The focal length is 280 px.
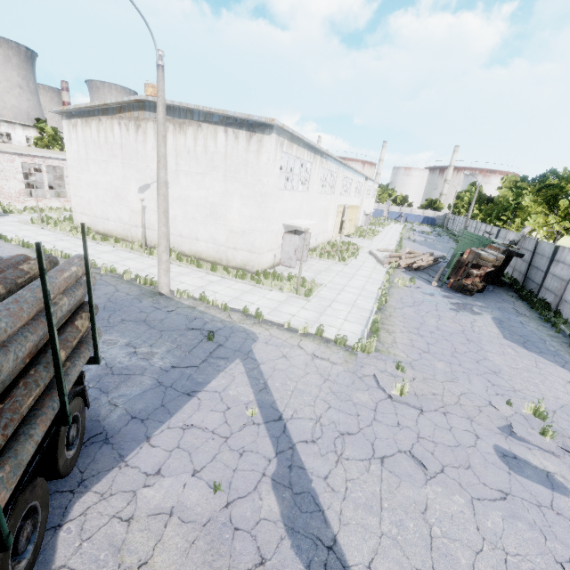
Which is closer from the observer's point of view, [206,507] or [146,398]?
[206,507]

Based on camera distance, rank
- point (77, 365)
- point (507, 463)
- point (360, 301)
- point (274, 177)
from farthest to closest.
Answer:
point (274, 177) > point (360, 301) > point (507, 463) > point (77, 365)

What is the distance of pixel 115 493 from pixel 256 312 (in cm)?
718

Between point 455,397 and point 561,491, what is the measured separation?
2.72 m

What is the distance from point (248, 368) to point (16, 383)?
5.72 metres

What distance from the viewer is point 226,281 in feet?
49.8

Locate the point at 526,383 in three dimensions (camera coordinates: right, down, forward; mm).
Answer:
(8040, 3272, 9477)

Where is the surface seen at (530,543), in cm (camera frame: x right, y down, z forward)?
(415, 438, 482)

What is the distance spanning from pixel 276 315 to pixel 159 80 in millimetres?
9584

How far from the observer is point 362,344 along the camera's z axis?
9977 millimetres

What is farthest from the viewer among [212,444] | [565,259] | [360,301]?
[565,259]

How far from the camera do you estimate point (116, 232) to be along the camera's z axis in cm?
2069

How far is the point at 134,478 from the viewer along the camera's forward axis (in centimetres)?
503

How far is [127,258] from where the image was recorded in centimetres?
1686

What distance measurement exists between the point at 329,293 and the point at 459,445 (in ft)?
31.4

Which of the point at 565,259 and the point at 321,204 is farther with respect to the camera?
the point at 321,204

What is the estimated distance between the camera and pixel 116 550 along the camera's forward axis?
4.06m

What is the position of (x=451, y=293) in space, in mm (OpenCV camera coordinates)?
(10682, 544, 18328)

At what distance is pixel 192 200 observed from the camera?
1736 centimetres

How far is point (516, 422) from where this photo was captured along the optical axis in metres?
7.61

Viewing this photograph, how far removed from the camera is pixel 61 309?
3.92 meters

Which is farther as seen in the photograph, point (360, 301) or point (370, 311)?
point (360, 301)

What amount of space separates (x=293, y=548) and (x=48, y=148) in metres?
54.5
